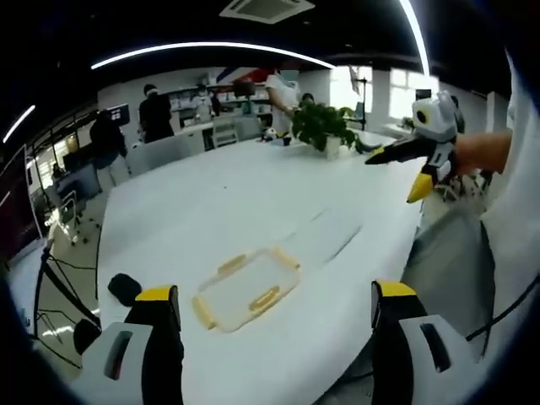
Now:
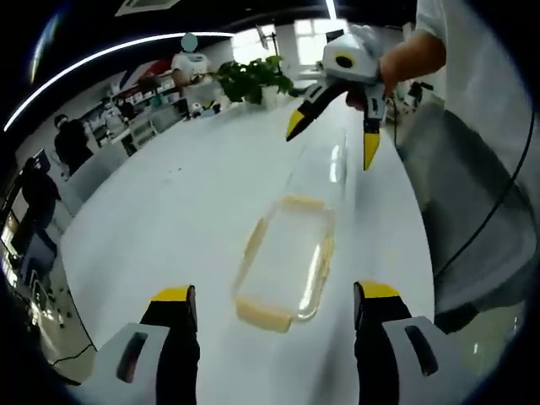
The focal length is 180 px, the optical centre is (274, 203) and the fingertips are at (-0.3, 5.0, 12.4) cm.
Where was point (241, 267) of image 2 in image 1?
[211, 279]
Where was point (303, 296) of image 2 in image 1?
[233, 316]
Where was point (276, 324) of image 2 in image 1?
[205, 322]
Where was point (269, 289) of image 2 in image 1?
[218, 301]
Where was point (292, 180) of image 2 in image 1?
[292, 237]
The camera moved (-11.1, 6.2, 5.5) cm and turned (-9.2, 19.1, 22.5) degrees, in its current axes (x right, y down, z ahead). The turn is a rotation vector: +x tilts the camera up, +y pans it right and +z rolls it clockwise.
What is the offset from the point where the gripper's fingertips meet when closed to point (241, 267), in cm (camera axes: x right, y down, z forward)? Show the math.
In image 1: (211, 279)
Lens distortion: large, but it mostly cancels out here
Without the rotation = (211, 279) rotated by (9.2, -19.1, -22.5) degrees = (175, 288)
Disparity in x = 175 - 241 = -66 px
Pixels from centre = 175 - 274 = -99 px
Depth = (focal length · move right - pixels from centre · move ahead) / disparity = (180 · (-11.1) - (-99) · 5.5) / (-66) = (-1998 - (-544.5)) / (-66) = -1453.5 / (-66) = 22.0 cm
Right of the camera ≈ -4.3 cm
Down from the camera ≈ 8.4 cm
Offset = (right, down, depth) - fingertips = (-4.3, 8.4, 22.0) - (-0.3, 5.0, 12.4) = (-4.0, 3.4, 9.6) cm
Would the fingertips close on that exact spot? no
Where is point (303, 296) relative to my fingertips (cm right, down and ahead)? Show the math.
In image 1: (233, 316)
Lens distortion: large, but it mostly cancels out here
Without the rotation = (233, 316) rotated by (9.2, -19.1, -22.5) degrees = (215, 306)
Disparity in x = 215 - 303 = -88 px
Pixels from centre = 215 - 274 = -59 px
Depth = (focal length · move right - pixels from centre · move ahead) / disparity = (180 · (-11.1) - (-59) · 5.5) / (-88) = (-1998 - (-324.5)) / (-88) = -1673.5 / (-88) = 19.0 cm
Right of the camera ≈ 3.4 cm
Down from the camera ≈ 11.0 cm
Offset = (right, down, depth) - fingertips = (3.4, 11.0, 19.0) - (-0.3, 5.0, 12.4) = (3.7, 6.0, 6.6) cm
Would the fingertips close on that exact spot? no
